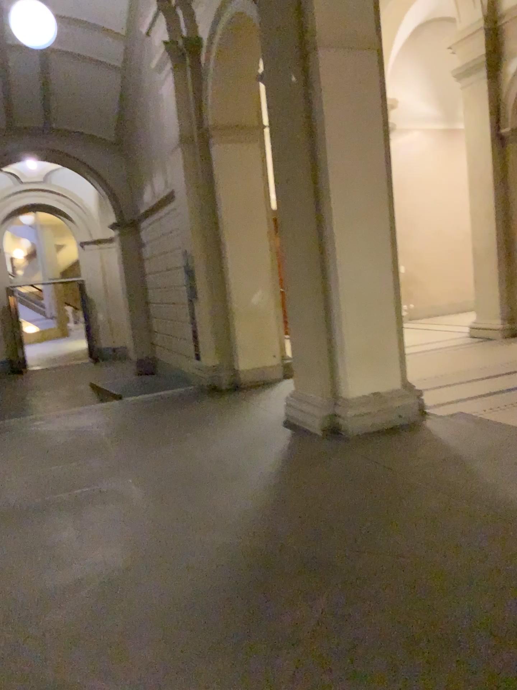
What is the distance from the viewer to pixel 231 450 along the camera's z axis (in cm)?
466

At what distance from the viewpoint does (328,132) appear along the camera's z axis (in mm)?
4641

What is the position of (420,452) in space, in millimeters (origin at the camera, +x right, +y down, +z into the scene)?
(1168, 827, 4102)

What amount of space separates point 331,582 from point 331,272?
107 inches

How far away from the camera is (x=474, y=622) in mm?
2166

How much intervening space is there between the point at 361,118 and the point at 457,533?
3328 mm

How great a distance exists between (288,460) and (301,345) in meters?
1.12

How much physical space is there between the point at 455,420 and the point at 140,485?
2.58 m

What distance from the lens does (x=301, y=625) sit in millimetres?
2254

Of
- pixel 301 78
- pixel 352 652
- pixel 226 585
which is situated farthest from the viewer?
pixel 301 78

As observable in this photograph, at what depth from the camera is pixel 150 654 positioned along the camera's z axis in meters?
2.18

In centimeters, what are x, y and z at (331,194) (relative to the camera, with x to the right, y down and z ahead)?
(60, -117, 466)

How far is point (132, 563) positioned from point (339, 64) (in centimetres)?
399

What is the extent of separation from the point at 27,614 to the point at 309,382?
9.72 feet

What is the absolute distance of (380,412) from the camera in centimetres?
477

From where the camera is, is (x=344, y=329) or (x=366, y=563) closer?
(x=366, y=563)

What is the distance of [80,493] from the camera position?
3.95 metres

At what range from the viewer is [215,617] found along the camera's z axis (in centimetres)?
237

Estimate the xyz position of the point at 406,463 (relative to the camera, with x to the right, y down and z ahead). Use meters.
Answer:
(1.02, 0.86, 3.92)

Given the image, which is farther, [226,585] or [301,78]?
[301,78]

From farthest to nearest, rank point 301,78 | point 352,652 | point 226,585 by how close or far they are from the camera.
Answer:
point 301,78 > point 226,585 > point 352,652

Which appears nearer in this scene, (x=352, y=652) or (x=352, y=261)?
(x=352, y=652)

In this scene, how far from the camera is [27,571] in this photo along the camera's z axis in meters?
2.92
